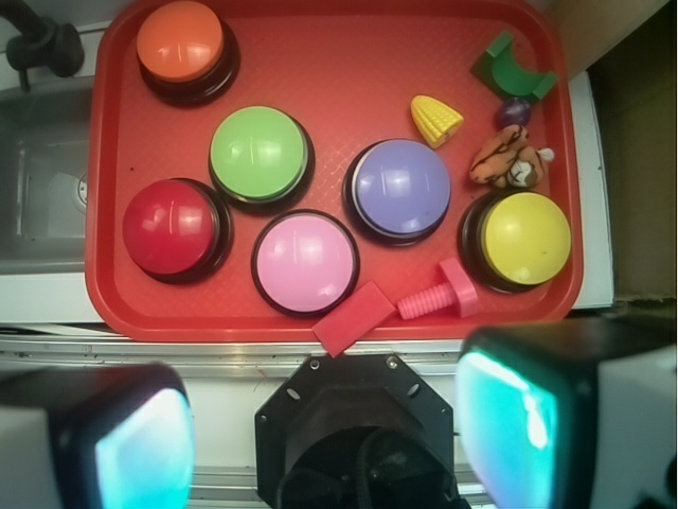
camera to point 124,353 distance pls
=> 28.5 cm.
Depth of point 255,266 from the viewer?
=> 26.8 cm.
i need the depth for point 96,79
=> 28.7 cm.
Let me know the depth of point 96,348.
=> 28.6 cm.
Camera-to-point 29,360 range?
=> 28.6 cm.
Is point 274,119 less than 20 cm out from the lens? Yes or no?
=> No.
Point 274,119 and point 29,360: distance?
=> 29.7 cm.
